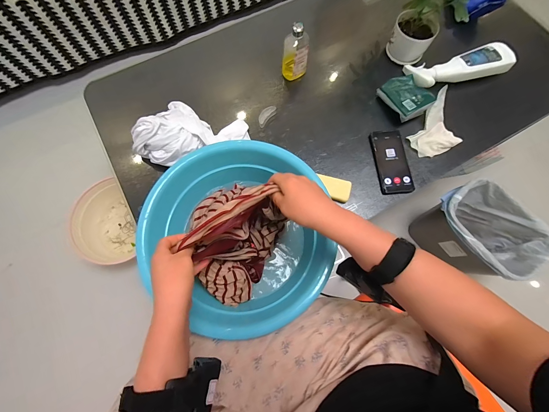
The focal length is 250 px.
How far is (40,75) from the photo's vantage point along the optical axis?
1133mm

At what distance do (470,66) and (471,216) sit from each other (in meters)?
0.526

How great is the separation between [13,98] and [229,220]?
1.491 meters

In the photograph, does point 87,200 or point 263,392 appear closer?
point 263,392

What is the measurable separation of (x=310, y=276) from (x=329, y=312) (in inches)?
2.96

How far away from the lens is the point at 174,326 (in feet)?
0.933

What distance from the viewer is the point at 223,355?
403 millimetres

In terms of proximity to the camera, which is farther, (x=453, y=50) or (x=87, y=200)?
(x=87, y=200)

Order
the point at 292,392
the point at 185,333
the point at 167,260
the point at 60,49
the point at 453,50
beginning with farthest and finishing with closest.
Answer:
the point at 60,49, the point at 453,50, the point at 292,392, the point at 167,260, the point at 185,333

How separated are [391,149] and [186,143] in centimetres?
49.1

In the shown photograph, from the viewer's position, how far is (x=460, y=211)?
3.084 feet

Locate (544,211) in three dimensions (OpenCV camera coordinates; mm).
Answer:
(1509, 30, 1404)

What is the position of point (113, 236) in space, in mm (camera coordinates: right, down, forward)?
(-649, 124, 1017)

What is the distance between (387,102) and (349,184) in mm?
251

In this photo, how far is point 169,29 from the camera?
119.3cm

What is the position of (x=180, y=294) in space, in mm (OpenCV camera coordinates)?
(-114, 107, 305)

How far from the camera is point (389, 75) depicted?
0.715 metres

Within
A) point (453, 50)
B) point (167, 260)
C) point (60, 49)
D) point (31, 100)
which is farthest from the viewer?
point (31, 100)

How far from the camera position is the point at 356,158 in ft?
2.062

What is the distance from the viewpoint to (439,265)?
11.49 inches

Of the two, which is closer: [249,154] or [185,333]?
[185,333]

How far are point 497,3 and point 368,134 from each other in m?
0.518

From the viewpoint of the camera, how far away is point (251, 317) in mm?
430
